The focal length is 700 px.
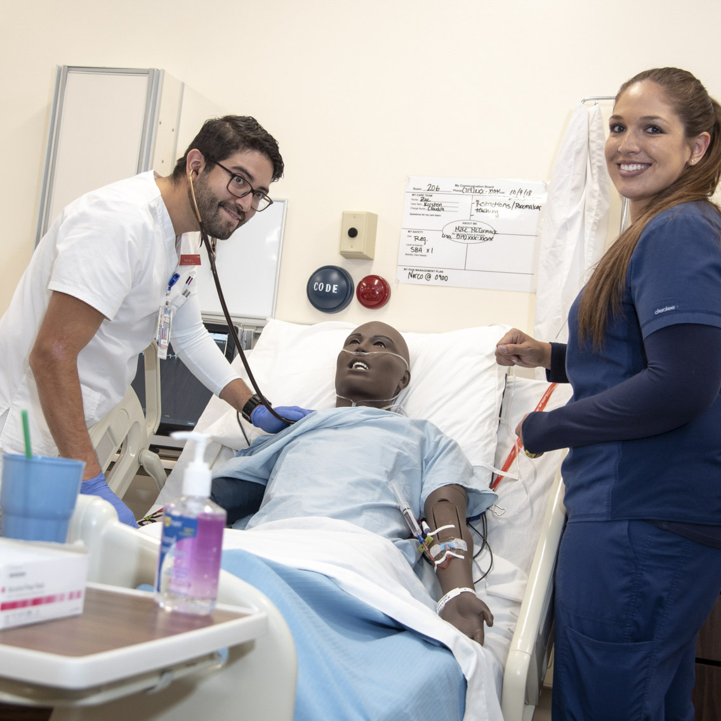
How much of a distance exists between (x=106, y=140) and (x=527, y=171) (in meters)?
1.55

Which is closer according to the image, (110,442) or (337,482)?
(337,482)

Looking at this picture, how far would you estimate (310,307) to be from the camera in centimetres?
267

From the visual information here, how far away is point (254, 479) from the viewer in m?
1.96

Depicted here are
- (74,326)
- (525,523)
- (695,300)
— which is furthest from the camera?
(525,523)

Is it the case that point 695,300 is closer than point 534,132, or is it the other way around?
point 695,300

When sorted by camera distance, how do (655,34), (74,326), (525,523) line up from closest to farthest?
(74,326), (525,523), (655,34)

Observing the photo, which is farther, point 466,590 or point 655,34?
point 655,34

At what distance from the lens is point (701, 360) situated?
1126mm

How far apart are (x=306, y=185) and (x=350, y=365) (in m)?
0.89

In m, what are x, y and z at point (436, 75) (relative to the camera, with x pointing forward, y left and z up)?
(2.59, -0.28, 1.05)

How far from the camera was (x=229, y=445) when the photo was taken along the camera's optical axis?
2.21m

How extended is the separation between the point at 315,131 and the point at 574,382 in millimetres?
1733

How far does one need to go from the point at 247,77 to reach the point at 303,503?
6.11ft

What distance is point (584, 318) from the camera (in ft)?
4.28

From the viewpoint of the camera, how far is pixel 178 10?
2.85 metres

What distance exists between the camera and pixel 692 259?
115 cm

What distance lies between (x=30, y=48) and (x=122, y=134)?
737mm

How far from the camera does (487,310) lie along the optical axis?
2504mm

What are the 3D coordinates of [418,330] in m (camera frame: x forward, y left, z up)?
(2.55, -0.21, 0.11)

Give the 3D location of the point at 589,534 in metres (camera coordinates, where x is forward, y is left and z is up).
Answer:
(1.25, -0.41, -0.31)

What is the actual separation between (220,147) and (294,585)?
3.77 ft

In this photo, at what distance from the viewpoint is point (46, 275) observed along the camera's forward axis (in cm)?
166
